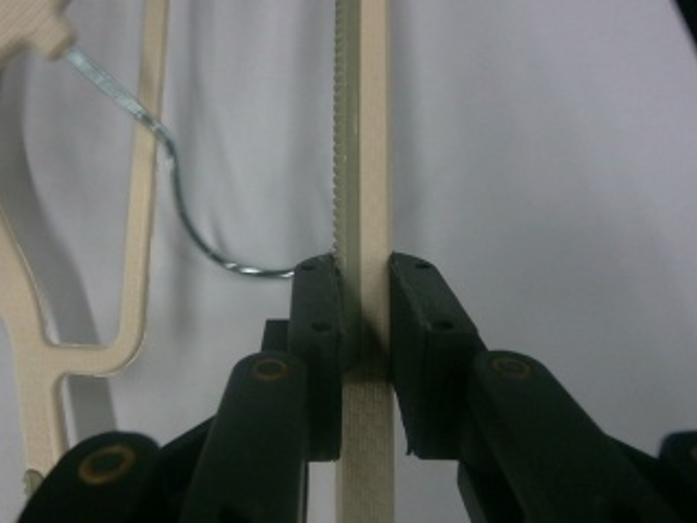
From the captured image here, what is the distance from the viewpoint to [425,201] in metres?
0.139

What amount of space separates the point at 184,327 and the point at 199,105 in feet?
0.222

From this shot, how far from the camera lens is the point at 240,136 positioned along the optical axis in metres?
0.141

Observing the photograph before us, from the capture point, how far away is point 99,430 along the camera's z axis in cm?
11.3

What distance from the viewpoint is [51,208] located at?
137 millimetres

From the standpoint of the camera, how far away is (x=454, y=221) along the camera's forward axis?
0.139 metres

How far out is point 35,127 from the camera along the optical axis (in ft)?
0.460

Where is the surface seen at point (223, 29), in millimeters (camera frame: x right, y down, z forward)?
(-39, -73, 145)

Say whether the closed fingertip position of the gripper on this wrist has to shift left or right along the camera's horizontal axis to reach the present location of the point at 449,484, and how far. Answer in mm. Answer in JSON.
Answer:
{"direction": "right", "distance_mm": 21}

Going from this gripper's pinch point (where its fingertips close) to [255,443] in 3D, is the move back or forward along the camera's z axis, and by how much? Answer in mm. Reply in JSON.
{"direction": "back", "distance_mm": 58}

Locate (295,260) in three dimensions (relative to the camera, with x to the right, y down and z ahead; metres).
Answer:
(-0.016, 0.000, 0.136)

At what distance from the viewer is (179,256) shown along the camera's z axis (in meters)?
0.135

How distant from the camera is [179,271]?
134mm

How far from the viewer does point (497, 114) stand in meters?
0.144

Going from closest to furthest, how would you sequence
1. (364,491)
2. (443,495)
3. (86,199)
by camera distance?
(364,491) → (443,495) → (86,199)

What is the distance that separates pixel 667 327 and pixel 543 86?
7.8 centimetres

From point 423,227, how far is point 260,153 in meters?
0.053

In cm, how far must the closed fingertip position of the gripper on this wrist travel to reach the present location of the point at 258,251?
3.9

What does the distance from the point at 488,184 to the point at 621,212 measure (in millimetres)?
38

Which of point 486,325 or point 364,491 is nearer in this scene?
point 364,491

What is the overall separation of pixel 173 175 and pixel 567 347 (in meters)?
0.123

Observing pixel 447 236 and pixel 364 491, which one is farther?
pixel 447 236

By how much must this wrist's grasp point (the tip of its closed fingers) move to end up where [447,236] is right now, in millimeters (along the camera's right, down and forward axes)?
(24, -14, 25)

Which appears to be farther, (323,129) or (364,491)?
(323,129)

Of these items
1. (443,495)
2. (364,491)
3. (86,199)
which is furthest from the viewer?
(86,199)

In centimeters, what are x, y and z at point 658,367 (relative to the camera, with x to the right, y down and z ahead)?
(8.5, 2.9, 13.3)

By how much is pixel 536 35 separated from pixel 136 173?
0.129 metres
